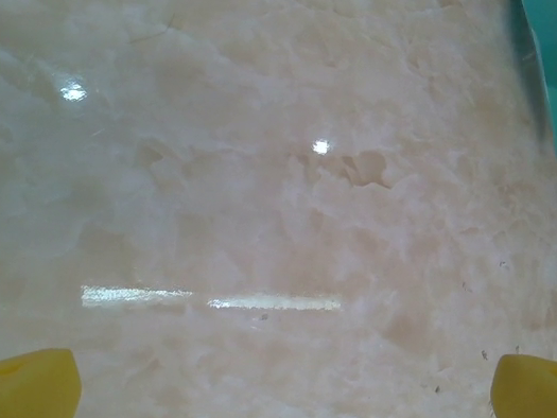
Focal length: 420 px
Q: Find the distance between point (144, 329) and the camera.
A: ~21.1 cm
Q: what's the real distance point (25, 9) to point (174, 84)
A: ~7.8 cm
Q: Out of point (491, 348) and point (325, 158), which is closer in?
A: point (325, 158)
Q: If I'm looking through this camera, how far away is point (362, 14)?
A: ~31.9 cm
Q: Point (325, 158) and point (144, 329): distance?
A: ~15.4 cm
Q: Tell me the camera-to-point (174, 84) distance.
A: ~24.0 cm
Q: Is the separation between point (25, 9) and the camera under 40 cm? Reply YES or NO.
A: YES
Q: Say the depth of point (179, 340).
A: ~21.8 cm
